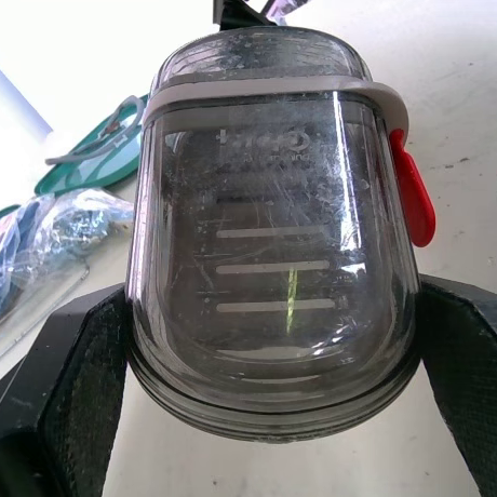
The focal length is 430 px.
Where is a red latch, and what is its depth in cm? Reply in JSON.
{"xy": [411, 197], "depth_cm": 10.8}
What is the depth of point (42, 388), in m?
0.06
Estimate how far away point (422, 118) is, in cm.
27.8
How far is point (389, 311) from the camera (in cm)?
8.4
